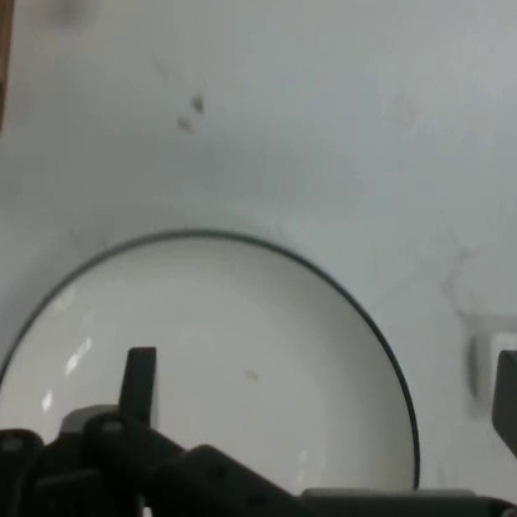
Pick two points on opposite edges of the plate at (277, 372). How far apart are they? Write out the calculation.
Physical span ≈ 16.8 cm
Edges: (34, 315), (407, 393)
Apparent span = √((407 − 34)² + (393 − 315)²) = 381 px
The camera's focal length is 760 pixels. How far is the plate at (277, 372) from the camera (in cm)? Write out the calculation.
Distance from the camera = focal length × physical span ÷ apparent span = 760 × 16.8 ÷ 381 = 33.5 cm
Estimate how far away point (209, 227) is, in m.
0.361
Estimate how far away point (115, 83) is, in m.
0.374
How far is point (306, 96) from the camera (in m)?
0.366
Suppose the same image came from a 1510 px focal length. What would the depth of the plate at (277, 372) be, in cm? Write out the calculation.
Distance from the camera = focal length × physical span ÷ apparent span = 1510 × 16.8 ÷ 381 = 66.6 cm
